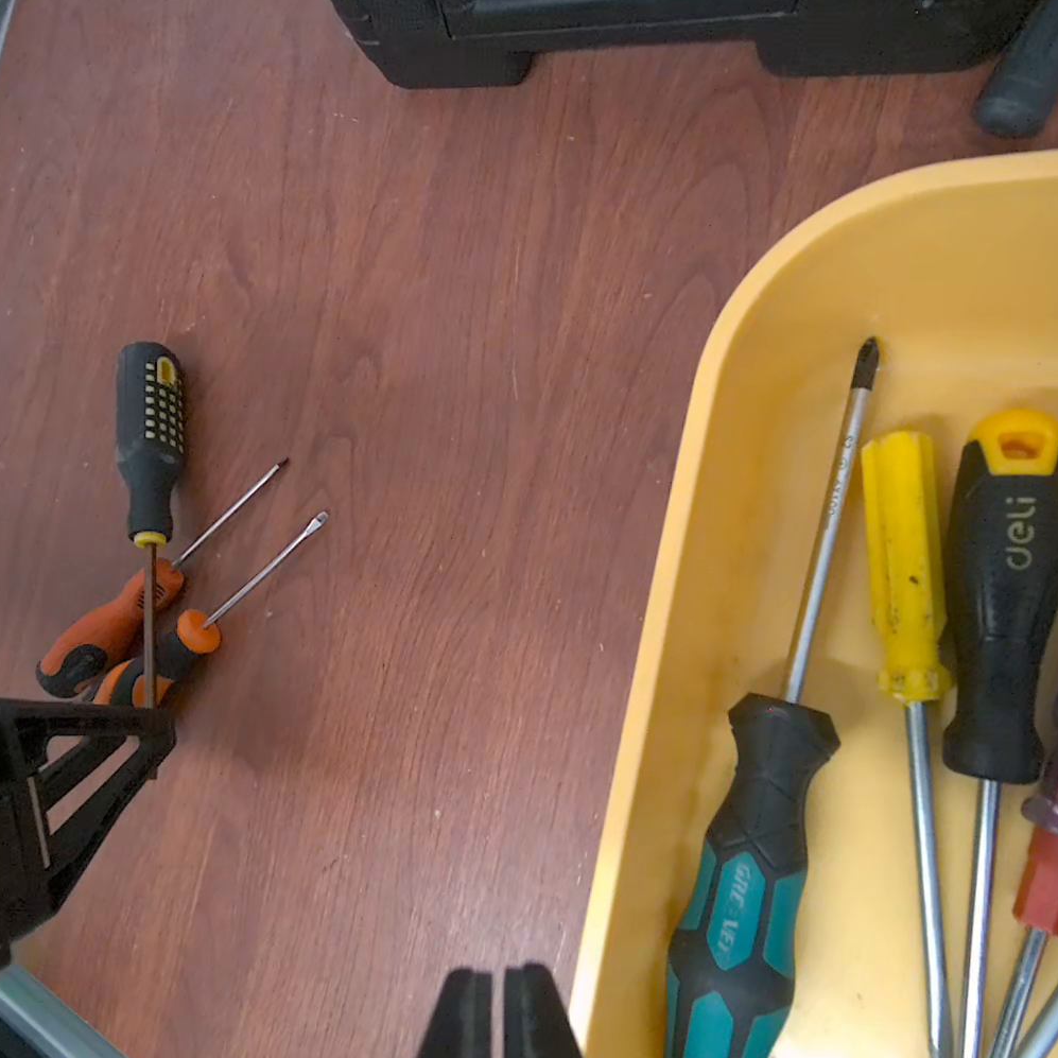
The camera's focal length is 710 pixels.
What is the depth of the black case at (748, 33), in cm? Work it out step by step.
True size ≈ 23.4 cm
Opposite edges: (351, 33), (1015, 33)
Apparent size = 1015 - 351 = 664 px
Depth = focal length × true size / apparent size = 710 × 23.4 / 664 = 25.0 cm
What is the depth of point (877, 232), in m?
0.17
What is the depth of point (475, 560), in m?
0.27
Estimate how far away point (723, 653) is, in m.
0.21
